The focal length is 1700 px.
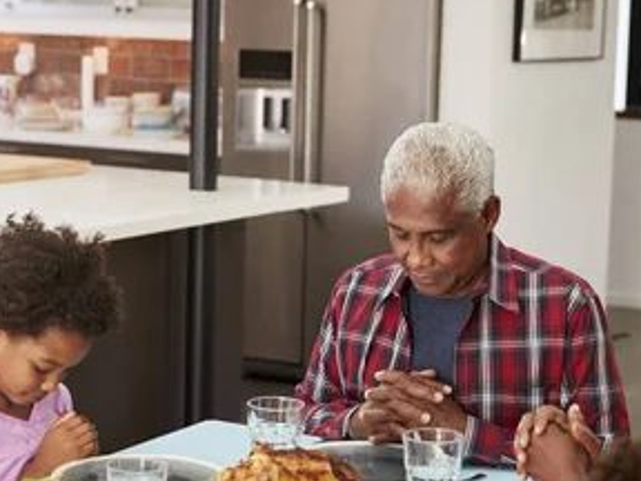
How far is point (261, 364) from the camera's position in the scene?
22.6ft

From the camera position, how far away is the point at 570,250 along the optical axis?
289 inches

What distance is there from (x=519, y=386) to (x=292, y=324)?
152 inches

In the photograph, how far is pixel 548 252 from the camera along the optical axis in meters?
7.14

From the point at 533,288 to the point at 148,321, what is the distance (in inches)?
82.4

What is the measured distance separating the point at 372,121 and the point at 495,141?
484mm

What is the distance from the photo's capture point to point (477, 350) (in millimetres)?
2993

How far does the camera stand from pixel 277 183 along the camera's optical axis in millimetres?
5407

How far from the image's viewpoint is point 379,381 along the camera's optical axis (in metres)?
2.86

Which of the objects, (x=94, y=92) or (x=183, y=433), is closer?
(x=183, y=433)

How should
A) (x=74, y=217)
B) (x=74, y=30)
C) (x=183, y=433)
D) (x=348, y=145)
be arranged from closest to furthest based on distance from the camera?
(x=183, y=433), (x=74, y=217), (x=348, y=145), (x=74, y=30)

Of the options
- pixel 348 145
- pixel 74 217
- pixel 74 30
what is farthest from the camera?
pixel 74 30

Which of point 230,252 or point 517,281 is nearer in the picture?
point 517,281

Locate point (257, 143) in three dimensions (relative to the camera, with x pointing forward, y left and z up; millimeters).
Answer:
(6765, 251, 384)

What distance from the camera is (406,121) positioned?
21.3 ft

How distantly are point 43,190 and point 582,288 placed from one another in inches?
92.3

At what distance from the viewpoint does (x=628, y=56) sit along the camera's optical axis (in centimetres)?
1015

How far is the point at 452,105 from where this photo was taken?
655 cm

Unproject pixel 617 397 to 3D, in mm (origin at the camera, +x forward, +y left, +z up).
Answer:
(3004, -528, -279)

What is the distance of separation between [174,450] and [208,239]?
7.10ft

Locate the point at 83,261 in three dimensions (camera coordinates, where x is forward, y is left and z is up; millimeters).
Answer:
(2700, 374, -33)

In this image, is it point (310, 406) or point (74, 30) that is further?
point (74, 30)

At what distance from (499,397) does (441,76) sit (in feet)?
12.1
